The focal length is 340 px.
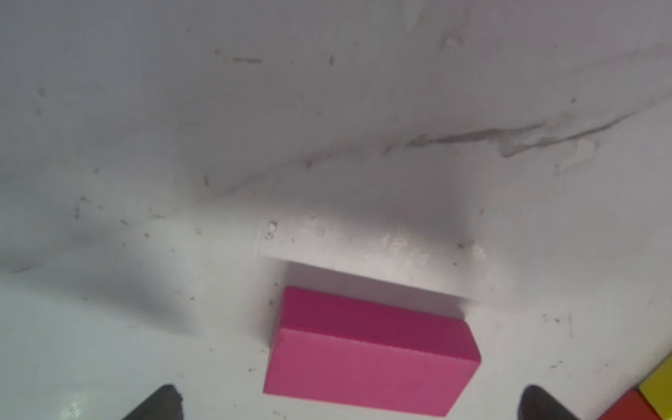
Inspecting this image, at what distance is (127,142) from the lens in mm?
82

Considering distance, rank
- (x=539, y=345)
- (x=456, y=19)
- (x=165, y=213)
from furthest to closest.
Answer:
(x=539, y=345)
(x=165, y=213)
(x=456, y=19)

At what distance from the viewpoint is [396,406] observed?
0.106 m

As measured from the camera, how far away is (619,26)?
0.070m

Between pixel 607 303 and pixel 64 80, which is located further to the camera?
pixel 607 303

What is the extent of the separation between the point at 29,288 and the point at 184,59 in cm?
7.9

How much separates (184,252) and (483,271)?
8.6cm

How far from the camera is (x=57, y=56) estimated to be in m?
0.073

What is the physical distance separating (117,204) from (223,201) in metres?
0.026

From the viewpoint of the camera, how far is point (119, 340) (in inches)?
4.39

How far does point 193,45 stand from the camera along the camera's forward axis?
0.237 ft

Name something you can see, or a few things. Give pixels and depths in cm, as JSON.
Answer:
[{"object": "magenta block", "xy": [366, 360], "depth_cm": 9.6}]

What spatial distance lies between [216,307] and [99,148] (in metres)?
0.051

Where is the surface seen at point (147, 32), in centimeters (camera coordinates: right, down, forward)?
(-3.8, -3.3, 7.1)

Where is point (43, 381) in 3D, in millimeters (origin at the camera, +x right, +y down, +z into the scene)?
(-98, 54, 120)

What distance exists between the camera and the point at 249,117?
0.259ft

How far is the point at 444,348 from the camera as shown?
0.321ft
